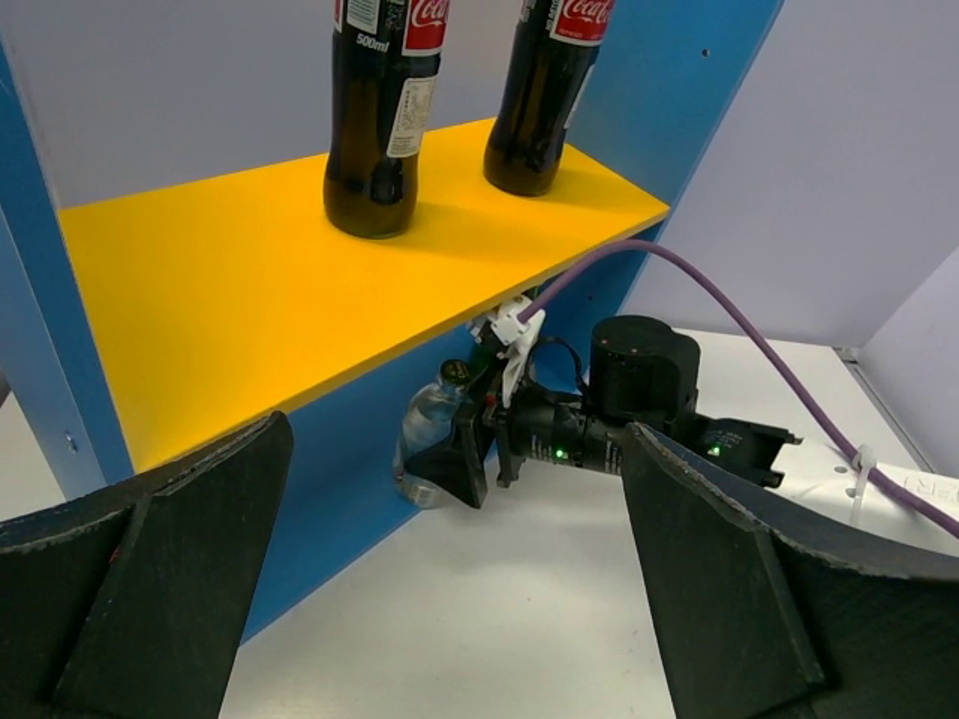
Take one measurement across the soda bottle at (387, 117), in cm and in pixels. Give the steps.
Actual size ≈ 5.8 cm
Endpoints: (332, 114), (427, 120)
Size in pixels = sqrt((427 - 332)^2 + (120 - 114)^2) = 95 px
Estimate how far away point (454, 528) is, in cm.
57.8
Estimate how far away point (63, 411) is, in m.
0.230
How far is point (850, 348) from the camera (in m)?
0.991
